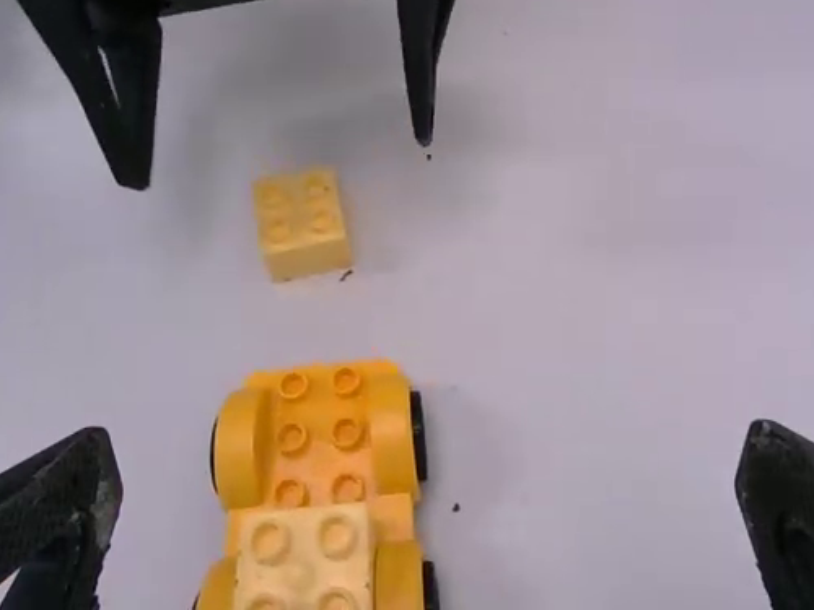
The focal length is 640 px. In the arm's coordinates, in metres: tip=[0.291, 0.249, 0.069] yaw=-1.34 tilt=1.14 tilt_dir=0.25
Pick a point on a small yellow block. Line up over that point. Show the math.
Small yellow block: at (301, 231)
Spot straight below the gripper: (444, 576)
Gap right in the image ≈ -0.049 m
Gap up in the image ≈ 0.113 m
Image right, in the arm's axes = (cos(yaw), sin(yaw)) = (cos(-1.34), sin(-1.34)) = (0.229, -0.973)
Image up, in the arm's axes = (-sin(yaw), cos(yaw)) = (0.973, 0.229)
Move = gap right × image right + gap up × image up = -0.049 × (0.229, -0.973) + 0.113 × (0.973, 0.229) = (0.099, 0.074) m
New position = tip + move = (0.291, 0.249) + (0.099, 0.074) = (0.390, 0.323) m
Length of the move = √(0.099² + 0.074²) = 0.124 m
Lined up already (within 0.02 m)? 0.124 ≥ 0.02, so no
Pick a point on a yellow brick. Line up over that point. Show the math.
Yellow brick: at (305, 560)
Spot straight below the gripper: (444, 576)
Gap right in the image ≈ -0.032 m
Gap up in the image ≈ 0.000 m
Image right, in the arm's axes = (cos(yaw), sin(yaw)) = (cos(-1.34), sin(-1.34)) = (0.229, -0.973)
Image up, in the arm's axes = (-sin(yaw), cos(yaw)) = (0.973, 0.229)
Move = gap right × image right + gap up × image up = -0.032 × (0.229, -0.973) + 0.000 × (0.973, 0.229) = (-0.007, 0.031) m
New position = tip + move = (0.291, 0.249) + (-0.007, 0.031) = (0.284, 0.280) m
Length of the move = √((-0.007)² + 0.031²) = 0.032 m
Lined up already (within 0.02 m)? 0.032 ≥ 0.02, so no
